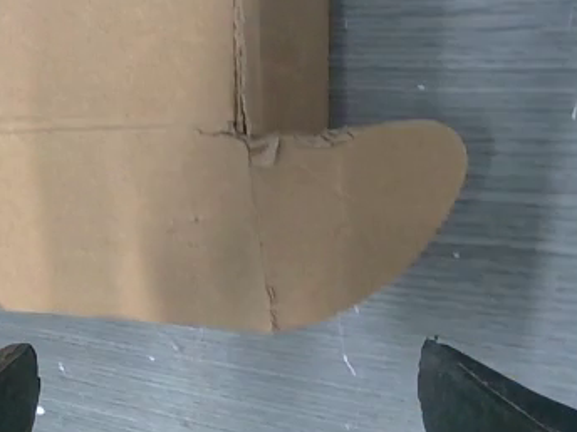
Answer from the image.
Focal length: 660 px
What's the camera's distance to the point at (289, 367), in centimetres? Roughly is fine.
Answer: Approx. 23 cm.
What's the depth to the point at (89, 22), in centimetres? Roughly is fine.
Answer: Approx. 17 cm.
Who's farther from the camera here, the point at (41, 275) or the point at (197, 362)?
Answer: The point at (197, 362).
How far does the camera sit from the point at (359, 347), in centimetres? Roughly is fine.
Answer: Approx. 22 cm.
